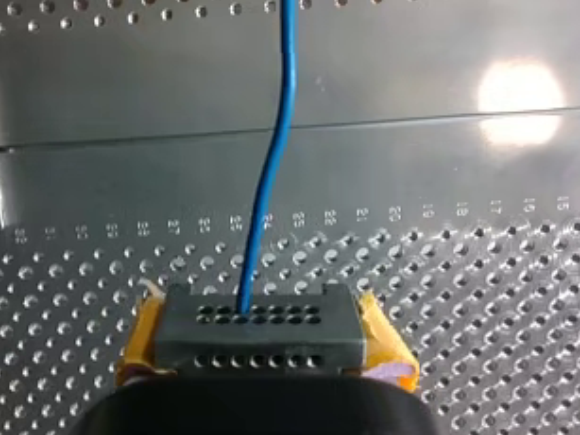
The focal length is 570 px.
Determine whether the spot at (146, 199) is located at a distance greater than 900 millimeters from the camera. nope
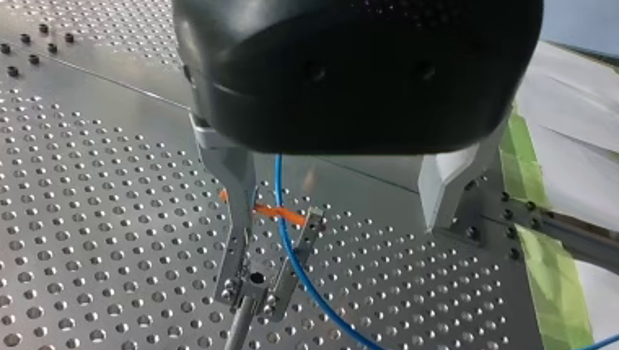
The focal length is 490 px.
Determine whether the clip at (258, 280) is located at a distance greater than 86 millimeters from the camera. yep
